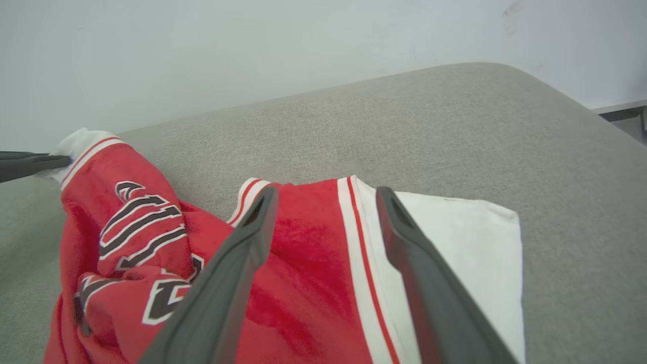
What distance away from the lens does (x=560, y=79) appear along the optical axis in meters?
0.593

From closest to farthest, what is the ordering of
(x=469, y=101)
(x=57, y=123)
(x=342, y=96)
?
(x=469, y=101), (x=342, y=96), (x=57, y=123)

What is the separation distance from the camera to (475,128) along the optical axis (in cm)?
26.0

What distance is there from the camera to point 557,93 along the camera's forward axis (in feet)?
0.997

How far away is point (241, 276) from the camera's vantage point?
72 mm

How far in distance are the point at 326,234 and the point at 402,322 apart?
73 millimetres

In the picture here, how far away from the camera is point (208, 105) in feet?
1.876

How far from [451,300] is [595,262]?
0.177 metres

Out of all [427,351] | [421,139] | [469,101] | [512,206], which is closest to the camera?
[427,351]

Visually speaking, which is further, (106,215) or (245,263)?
(106,215)

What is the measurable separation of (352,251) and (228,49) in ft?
1.627

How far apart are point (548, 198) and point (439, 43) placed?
0.454 m

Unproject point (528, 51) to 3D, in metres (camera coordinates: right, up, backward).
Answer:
(0.473, 0.291, -0.545)

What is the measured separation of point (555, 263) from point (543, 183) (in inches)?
2.92

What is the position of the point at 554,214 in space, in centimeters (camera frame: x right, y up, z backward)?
(17.7, -2.7, -18.2)

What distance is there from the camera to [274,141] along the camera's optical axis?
0.300 metres

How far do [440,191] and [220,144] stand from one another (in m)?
0.261

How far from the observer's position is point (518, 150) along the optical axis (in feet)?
0.756

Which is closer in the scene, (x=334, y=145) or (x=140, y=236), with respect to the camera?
(x=140, y=236)

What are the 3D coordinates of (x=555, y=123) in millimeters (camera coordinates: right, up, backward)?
(249, 59, -253)

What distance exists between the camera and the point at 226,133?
1.109ft

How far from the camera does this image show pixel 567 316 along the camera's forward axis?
138 mm

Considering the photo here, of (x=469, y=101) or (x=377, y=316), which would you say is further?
(x=469, y=101)
